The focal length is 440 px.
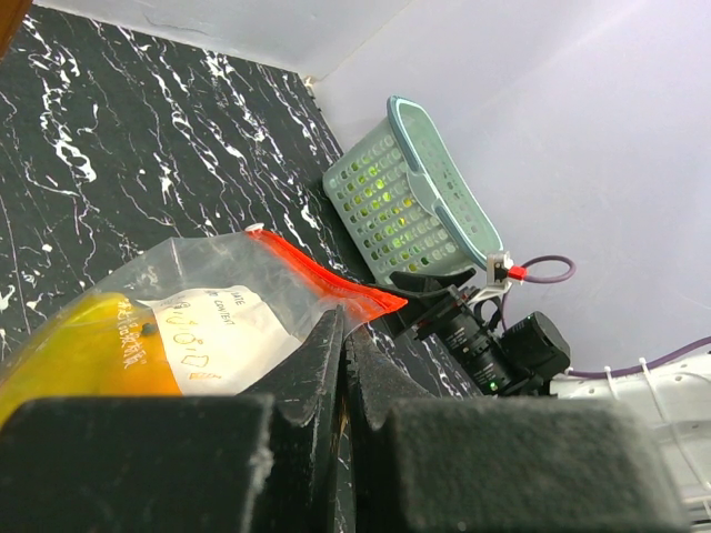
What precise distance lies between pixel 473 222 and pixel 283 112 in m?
0.37

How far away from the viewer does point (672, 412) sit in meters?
0.46

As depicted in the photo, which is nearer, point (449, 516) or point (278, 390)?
point (449, 516)

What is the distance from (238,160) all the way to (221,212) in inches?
4.15

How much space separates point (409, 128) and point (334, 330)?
678mm

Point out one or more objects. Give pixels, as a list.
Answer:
- red strip (323,272)

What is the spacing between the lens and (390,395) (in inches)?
3.13

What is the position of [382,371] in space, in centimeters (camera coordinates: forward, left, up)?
(9.3, -0.7, -2.2)

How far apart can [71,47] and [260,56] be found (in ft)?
1.17

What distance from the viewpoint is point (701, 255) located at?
675mm

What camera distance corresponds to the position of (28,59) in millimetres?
390

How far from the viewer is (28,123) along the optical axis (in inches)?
14.20

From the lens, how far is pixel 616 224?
2.377 ft

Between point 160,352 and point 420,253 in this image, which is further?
point 420,253

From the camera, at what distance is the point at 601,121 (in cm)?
70.8

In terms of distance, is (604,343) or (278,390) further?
(604,343)

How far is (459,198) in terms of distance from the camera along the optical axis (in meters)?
0.76

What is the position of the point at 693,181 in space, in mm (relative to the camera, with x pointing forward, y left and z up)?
(660, -532, 135)
